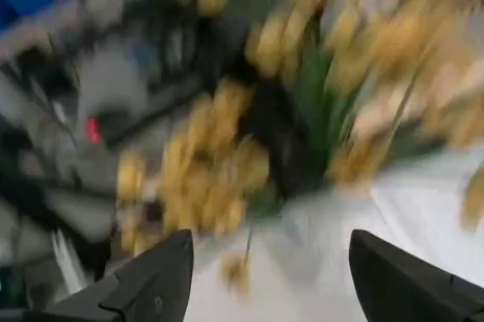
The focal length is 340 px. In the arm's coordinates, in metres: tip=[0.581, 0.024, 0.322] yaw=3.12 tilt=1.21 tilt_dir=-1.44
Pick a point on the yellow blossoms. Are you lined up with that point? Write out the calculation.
Yellow blossoms: at (216, 156)
Going straight down, the gripper lands: below the picture
Gap right in the picture: about -0.054 m
Gap up in the picture: about 0.138 m
Picture right, in the arm's axes = (cos(yaw), sin(yaw)) = (cos(3.12), sin(3.12)) = (-1.000, 0.022)
Picture up, in the arm's axes = (-sin(yaw), cos(yaw)) = (-0.022, -1.000)
Move = gap right * picture right + gap up * picture up = -0.054 * (-1.000, 0.022) + 0.138 * (-0.022, -1.000) = (0.051, -0.139) m
New position = tip + move = (0.581, 0.024) + (0.051, -0.139) = (0.632, -0.115) m
Distance to move = sqrt(0.051^2 + (-0.139)^2) = 0.148 m
Lined up (within 0.02 m)? 0.148 >= 0.02, so no
